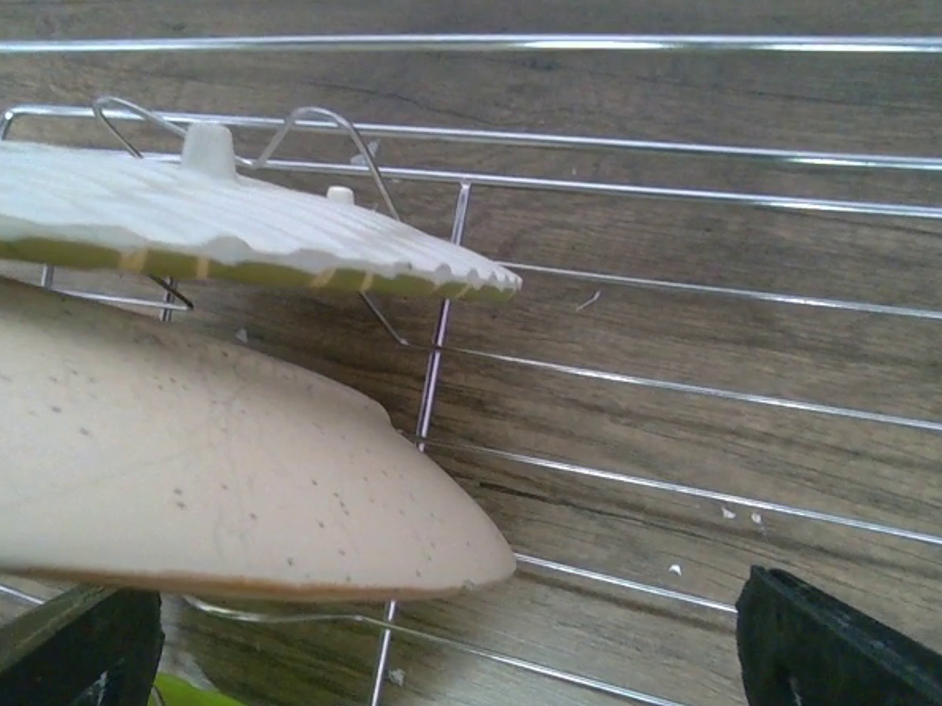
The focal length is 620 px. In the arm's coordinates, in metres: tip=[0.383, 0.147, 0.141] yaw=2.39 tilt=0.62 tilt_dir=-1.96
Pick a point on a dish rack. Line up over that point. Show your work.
Dish rack: pixel (464, 182)
Spot straight below the gripper: (537, 528)
Error right in the picture ≈ -0.024 m
Error up in the picture ≈ 0.128 m
Picture right, in the arm's axes = (cos(yaw), sin(yaw)) = (cos(2.39), sin(2.39)) = (-0.731, 0.683)
Picture up, in the arm's axes = (-sin(yaw), cos(yaw)) = (-0.683, -0.731)
Move = error right × picture right + error up × picture up = -0.024 × (-0.731, 0.683) + 0.128 × (-0.683, -0.731) = (-0.070, -0.110) m
Goal = tip + move = (0.383, 0.147) + (-0.070, -0.110) = (0.313, 0.037) m
Distance to move = √((-0.070)² + (-0.110)²) = 0.130 m
Already lined up (within 0.02 m)? 0.130 ≥ 0.02, so no
